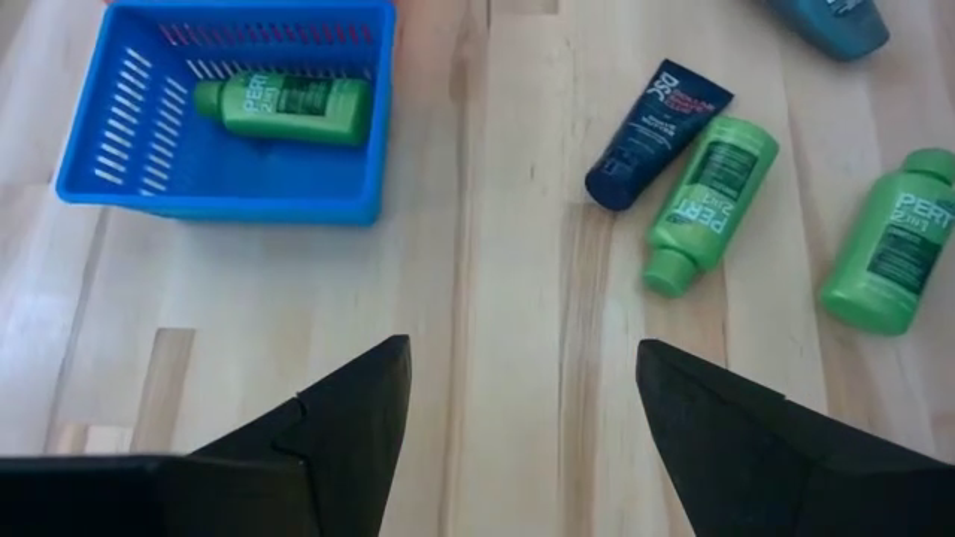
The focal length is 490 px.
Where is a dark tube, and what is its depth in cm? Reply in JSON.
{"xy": [681, 102], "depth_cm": 26.6}
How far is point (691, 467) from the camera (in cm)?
8.5
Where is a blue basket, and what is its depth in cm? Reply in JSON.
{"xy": [154, 158], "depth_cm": 27.4}
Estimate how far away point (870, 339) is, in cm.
24.1
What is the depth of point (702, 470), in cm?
8.2
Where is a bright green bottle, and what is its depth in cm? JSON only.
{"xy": [279, 106], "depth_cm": 26.7}
